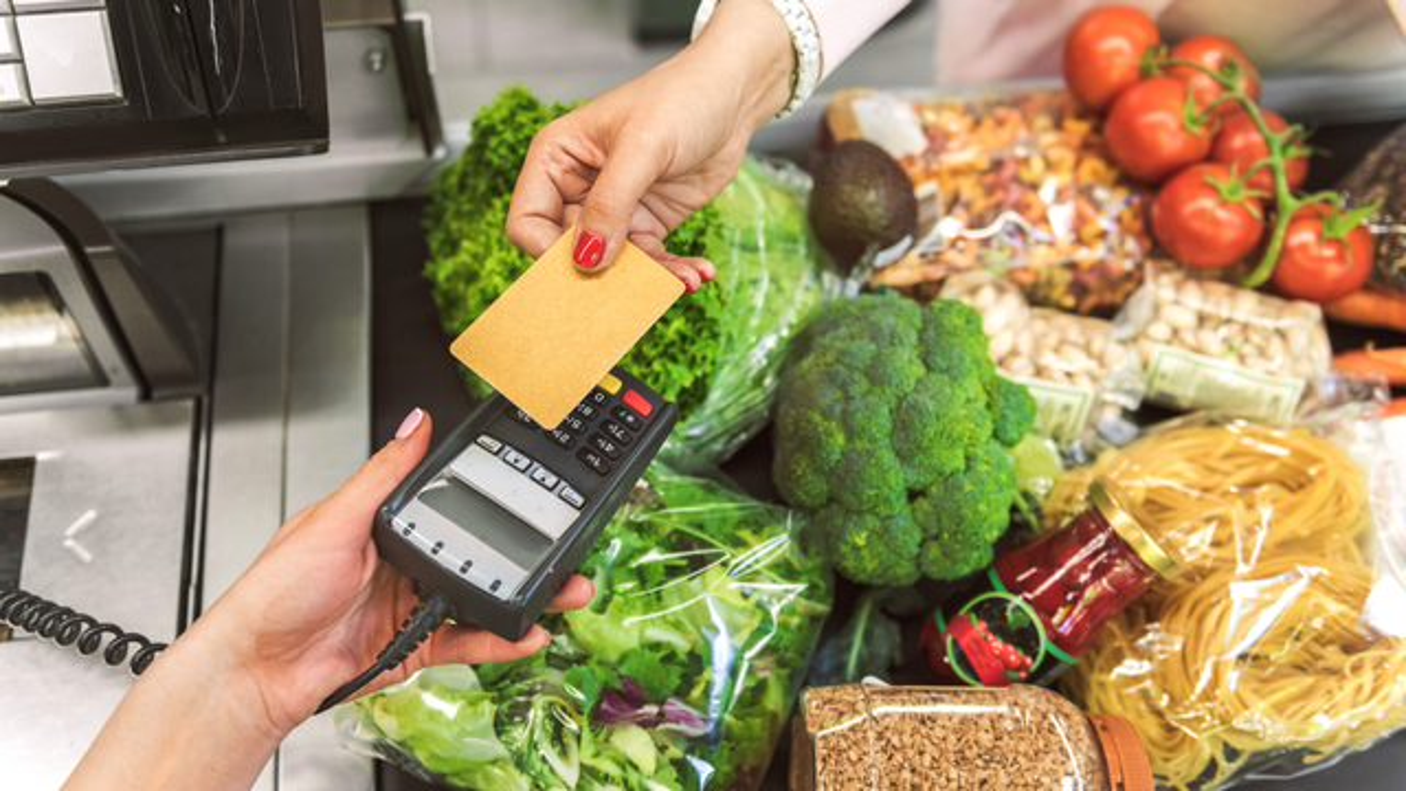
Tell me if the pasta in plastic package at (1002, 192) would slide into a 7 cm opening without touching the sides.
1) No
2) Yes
1
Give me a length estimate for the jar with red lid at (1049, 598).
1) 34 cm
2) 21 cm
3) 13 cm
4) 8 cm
3
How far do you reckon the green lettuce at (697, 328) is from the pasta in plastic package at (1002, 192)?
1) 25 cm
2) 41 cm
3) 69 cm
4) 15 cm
1
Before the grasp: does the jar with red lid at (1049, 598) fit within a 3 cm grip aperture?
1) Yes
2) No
2
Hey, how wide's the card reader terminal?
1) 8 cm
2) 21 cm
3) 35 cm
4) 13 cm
1
